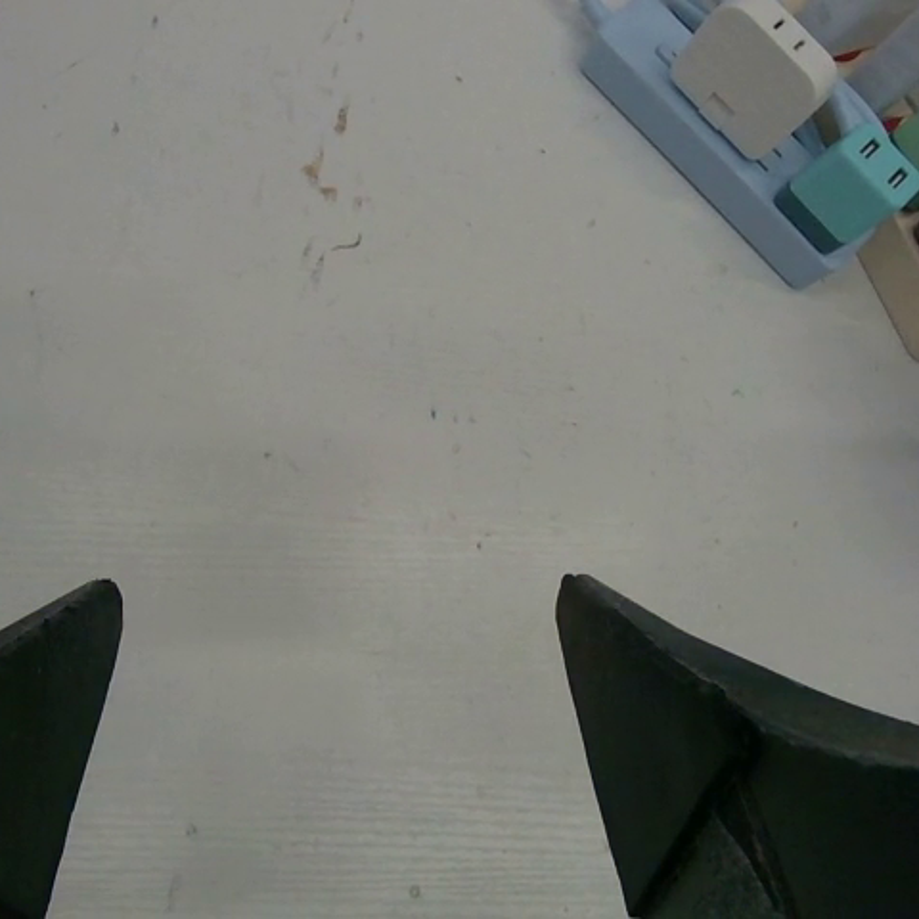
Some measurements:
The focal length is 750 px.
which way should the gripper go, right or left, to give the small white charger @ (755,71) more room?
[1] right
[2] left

2

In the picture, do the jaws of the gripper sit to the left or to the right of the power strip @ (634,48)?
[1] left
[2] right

1

